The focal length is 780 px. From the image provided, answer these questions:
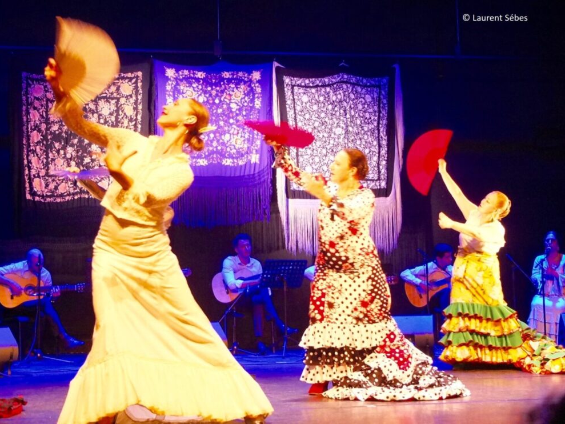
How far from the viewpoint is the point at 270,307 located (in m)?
9.20

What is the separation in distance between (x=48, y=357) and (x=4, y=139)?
2.62m

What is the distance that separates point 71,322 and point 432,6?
603 cm

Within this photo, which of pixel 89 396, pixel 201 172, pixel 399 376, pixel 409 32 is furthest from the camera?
pixel 409 32

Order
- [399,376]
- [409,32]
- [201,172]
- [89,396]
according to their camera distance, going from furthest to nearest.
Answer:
[409,32] > [201,172] > [399,376] > [89,396]

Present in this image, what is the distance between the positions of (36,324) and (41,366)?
73 cm

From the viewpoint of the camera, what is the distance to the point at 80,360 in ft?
28.2

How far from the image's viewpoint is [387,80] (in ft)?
28.9

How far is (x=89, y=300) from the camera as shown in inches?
371

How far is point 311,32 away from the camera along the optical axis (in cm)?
981

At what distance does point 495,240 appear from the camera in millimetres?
6799

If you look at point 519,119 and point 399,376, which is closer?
point 399,376

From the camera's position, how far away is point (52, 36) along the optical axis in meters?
9.30

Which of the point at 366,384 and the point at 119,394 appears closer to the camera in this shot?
the point at 119,394

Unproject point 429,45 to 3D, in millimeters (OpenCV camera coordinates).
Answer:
(1890, -2143, 10072)

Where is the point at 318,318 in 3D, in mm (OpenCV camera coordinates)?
(236, 700, 5141)

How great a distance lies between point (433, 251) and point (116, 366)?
7221mm

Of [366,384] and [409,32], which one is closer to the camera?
[366,384]

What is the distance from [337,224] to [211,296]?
4.93m

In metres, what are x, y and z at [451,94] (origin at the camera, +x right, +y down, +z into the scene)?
(2.22, -1.55, 10.27)

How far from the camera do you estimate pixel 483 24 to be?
33.4ft

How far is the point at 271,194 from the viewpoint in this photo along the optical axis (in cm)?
875

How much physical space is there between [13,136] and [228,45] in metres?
2.88
